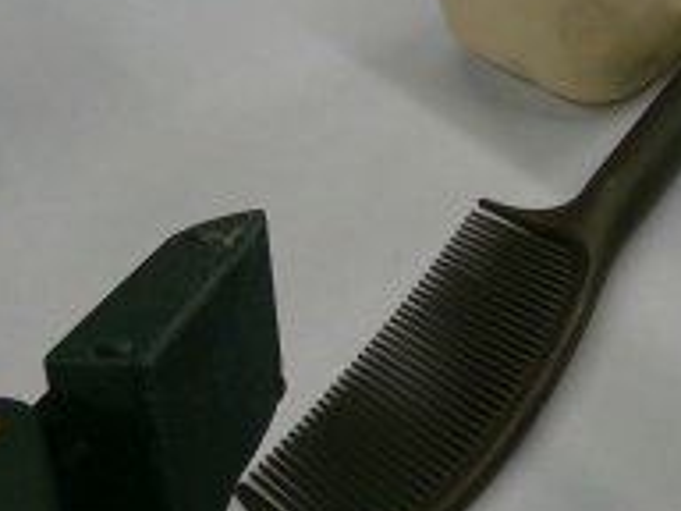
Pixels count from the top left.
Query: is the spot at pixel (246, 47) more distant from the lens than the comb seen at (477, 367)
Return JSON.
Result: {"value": true}
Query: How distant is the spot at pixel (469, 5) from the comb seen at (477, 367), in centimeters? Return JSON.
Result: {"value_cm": 11.8}
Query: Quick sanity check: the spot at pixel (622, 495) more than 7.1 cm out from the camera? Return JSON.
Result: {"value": true}
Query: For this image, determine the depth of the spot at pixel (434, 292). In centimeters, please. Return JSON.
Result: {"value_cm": 21.4}
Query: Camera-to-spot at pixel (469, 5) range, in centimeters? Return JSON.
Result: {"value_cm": 24.3}
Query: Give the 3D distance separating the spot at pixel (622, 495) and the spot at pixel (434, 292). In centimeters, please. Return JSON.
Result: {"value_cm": 7.6}
